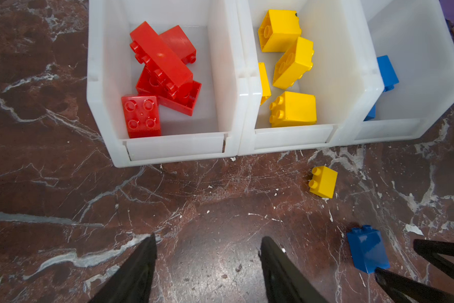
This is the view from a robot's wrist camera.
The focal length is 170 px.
> what sideways move puts the gripper in line with the yellow lego at (279, 31)? Tell me briefly.
Looks like 90mm right.
> Need the left-right offset of the blue lego at (368, 252) wrt the fingertips. Tell me briefly.
Probably 187mm right.
> Approach-axis distance from fingertips to the yellow lego at (279, 31), please. Tell me briefly.
That'd be 185mm.
> How much farther forward along the tool axis is the blue lego at (368, 252) than the fingertips? Tell me briefly.
65mm or so.
